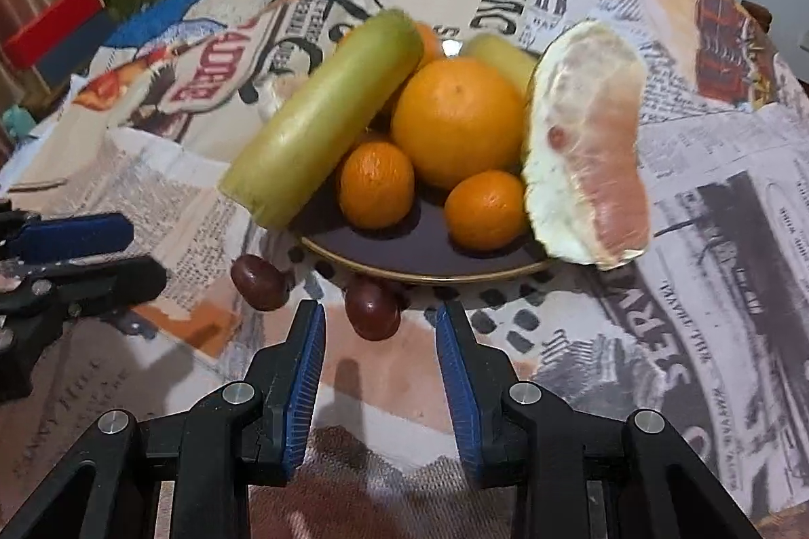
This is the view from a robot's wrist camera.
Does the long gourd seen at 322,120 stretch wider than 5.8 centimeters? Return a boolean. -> False
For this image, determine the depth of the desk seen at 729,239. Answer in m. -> 0.151 meters.
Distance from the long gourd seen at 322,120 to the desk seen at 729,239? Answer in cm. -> 19.8 centimeters.
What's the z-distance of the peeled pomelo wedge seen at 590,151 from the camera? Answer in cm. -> 14.0 centimeters.
